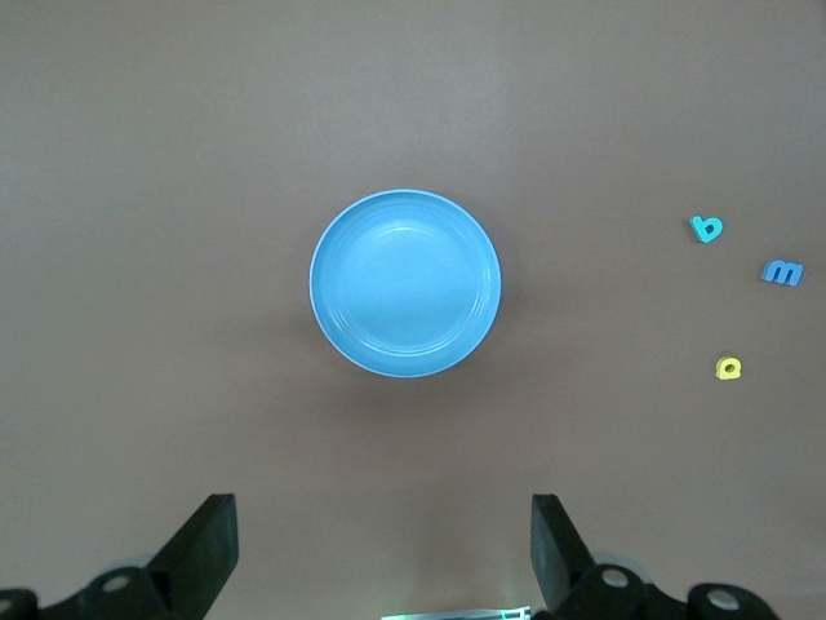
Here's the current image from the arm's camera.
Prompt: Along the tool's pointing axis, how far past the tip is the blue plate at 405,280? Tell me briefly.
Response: It's 37.8 centimetres.

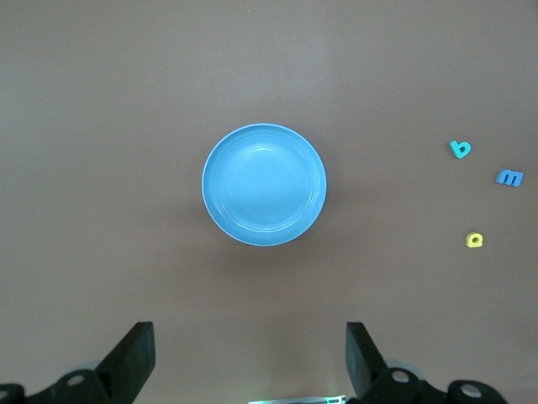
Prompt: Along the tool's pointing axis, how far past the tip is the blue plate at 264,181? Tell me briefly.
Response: It's 37.8 centimetres.

